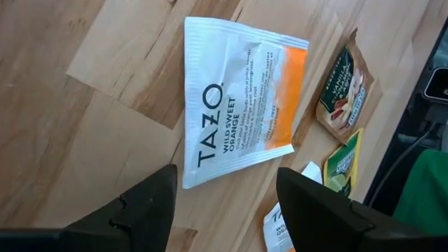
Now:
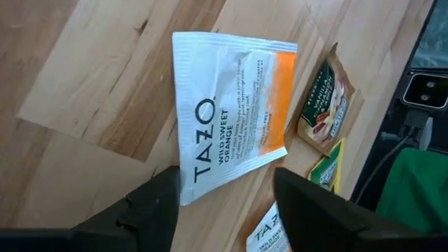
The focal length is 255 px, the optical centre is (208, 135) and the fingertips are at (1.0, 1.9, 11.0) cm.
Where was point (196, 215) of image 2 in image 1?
[215, 190]
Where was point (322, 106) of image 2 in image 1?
[340, 92]
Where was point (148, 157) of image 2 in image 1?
[175, 125]
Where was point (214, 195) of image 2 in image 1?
[228, 177]
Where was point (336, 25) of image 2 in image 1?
[356, 11]
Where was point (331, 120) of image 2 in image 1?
[349, 108]
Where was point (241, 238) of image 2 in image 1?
[259, 216]
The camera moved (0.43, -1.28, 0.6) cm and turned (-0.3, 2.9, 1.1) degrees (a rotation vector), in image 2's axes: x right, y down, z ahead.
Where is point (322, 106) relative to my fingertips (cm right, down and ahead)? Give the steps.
Match in image 1: (340, 92)
Lens distortion: small
Corrected for the turn = (340, 92) rotated by (0.3, -2.9, -1.1) degrees = (323, 89)
Parallax in y = 89 - 106 = -17 px
Pixels from centre = 89 - 135 = -46 px
Depth = (focal length · move down - pixels from centre · move ahead) / parallax = (255 · (-1.28) - (-46) · 0.6) / (-17) = (-326.4 - (-27.6)) / (-17) = -298.8 / (-17) = 17.6 cm
Right of the camera = (x - centre x) · depth / focal length = (322 - 208) · 17.6 / 255 = 7.9 cm
Down from the camera = (y - centre y) · depth / focal length = (106 - 135) · 17.6 / 255 = -2.0 cm
Offset = (right, down, depth) - fingertips = (7.9, -2.0, 17.6) - (1.0, 1.9, 11.0) = (6.9, -3.9, 6.6) cm
Between the fingers? no
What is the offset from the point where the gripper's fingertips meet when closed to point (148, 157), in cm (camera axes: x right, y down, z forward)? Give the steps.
Match in image 1: (175, 125)
Lens distortion: small
Corrected for the turn = (175, 125) rotated by (0.3, -2.9, -1.1) degrees = (162, 124)
Parallax in y = 124 - 157 = -33 px
Pixels from centre = 124 - 135 = -11 px
Depth = (focal length · move down - pixels from centre · move ahead) / parallax = (255 · (-1.28) - (-11) · 0.6) / (-33) = (-326.4 - (-6.6)) / (-33) = -319.8 / (-33) = 9.7 cm
Right of the camera = (x - centre x) · depth / focal length = (148 - 208) · 9.7 / 255 = -2.3 cm
Down from the camera = (y - centre y) · depth / focal length = (157 - 135) · 9.7 / 255 = 0.8 cm
Offset = (right, down, depth) - fingertips = (-2.3, 0.8, 9.7) - (1.0, 1.9, 11.0) = (-3.3, -1.1, -1.3) cm
Between the fingers? maybe
